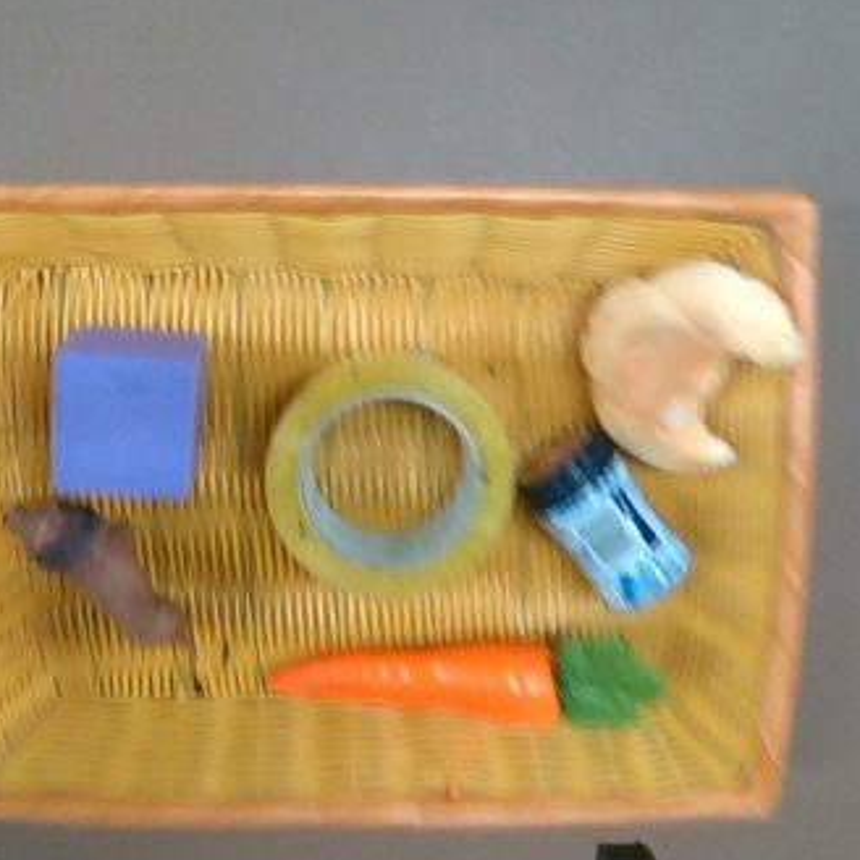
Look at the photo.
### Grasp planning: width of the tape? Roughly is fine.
roughly 4 in

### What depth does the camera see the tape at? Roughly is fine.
roughly 19 in

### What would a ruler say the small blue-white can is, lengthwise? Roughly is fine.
roughly 3 in

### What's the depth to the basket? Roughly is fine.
roughly 20 in

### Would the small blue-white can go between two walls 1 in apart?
no

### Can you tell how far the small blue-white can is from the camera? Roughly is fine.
roughly 18 in

